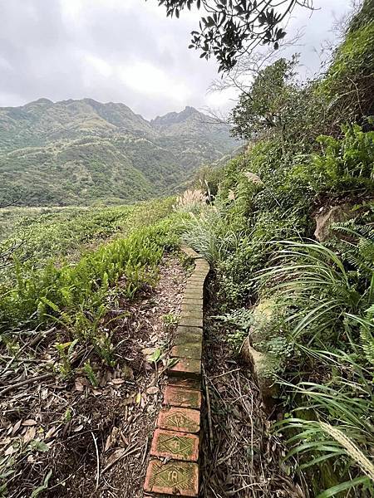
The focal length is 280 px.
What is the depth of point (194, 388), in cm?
161.3
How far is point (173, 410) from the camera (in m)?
1.480
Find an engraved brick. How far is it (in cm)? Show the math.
Location: (174, 445)
Opposite edges: (152, 441), (198, 449)
Apparent span = √((198 - 152)² + (449 - 441)²) = 47 px
Physical span ≈ 22.0 cm
Depth = focal length × physical span / apparent span = 280 × 22.0 / 47 = 131.1 cm
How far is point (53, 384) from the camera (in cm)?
165.6
